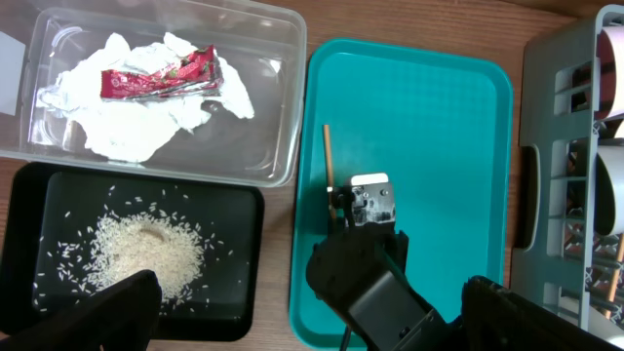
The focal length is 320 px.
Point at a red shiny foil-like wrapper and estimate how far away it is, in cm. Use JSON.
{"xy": [189, 77], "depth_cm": 36.2}
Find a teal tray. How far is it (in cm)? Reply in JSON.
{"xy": [412, 103], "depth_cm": 45.3}
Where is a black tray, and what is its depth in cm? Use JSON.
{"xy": [224, 208], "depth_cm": 40.7}
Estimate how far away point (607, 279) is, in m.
0.424
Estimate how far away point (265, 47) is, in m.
0.414
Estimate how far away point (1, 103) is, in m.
0.333
